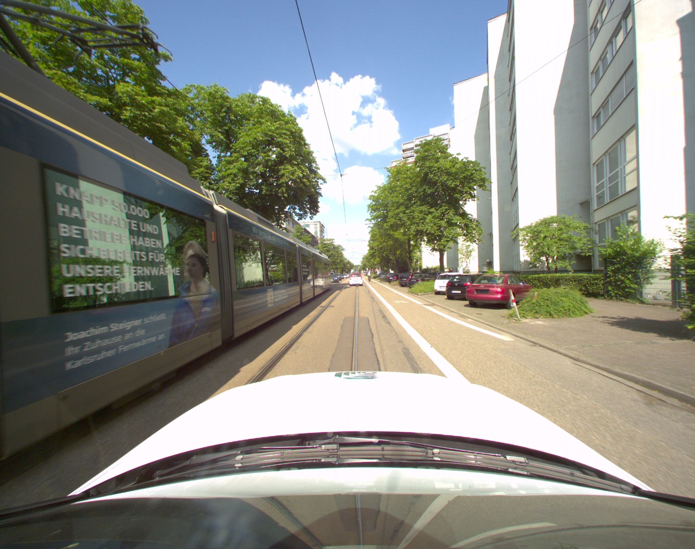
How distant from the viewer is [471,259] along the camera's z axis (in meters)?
33.1

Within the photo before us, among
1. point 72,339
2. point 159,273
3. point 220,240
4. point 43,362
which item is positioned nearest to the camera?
point 43,362

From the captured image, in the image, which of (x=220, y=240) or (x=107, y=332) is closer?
(x=107, y=332)

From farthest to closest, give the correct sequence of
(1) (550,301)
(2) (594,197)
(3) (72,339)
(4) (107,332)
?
(2) (594,197) > (1) (550,301) > (4) (107,332) > (3) (72,339)

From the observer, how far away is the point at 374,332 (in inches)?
264

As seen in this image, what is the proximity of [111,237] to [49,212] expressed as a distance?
0.57 m

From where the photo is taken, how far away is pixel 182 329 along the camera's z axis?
148 inches

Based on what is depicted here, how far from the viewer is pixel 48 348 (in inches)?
83.4

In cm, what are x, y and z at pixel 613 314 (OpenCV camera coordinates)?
(820, 129, 816)

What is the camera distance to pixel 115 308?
8.99ft

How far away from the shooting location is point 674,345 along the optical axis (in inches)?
188

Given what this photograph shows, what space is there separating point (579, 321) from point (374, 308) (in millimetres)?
6813

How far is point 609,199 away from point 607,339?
559 inches

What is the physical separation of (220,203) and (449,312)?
8.72 meters

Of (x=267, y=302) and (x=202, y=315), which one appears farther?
(x=267, y=302)

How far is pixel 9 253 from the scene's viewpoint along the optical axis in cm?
195

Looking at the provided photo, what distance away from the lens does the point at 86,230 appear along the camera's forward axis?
249 centimetres

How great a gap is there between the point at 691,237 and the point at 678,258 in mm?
410

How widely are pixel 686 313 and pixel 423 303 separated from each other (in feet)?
28.9

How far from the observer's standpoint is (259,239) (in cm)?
701

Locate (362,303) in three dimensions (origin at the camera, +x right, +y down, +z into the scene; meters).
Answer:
(0.52, 1.54, 13.17)

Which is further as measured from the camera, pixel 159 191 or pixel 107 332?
pixel 159 191

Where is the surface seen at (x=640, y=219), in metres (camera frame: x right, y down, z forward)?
(12.92, -2.38, 11.63)
